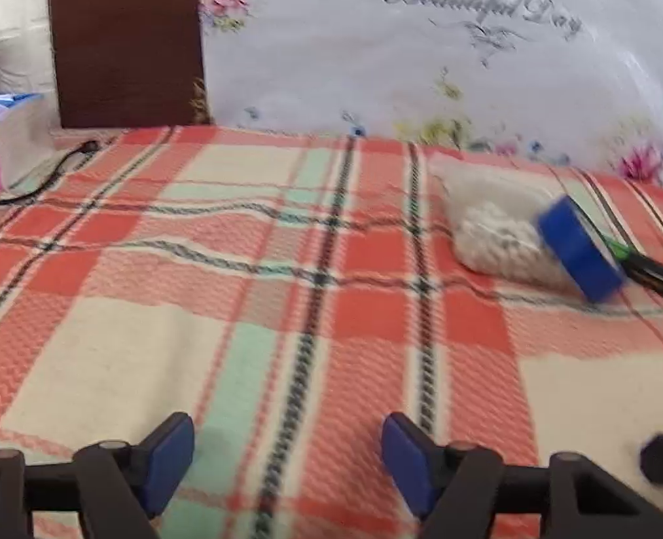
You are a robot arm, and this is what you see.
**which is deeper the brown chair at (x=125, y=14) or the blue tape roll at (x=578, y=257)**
the brown chair

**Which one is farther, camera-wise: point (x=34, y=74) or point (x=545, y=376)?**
point (x=34, y=74)

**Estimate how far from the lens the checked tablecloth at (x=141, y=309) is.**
about 19.5cm

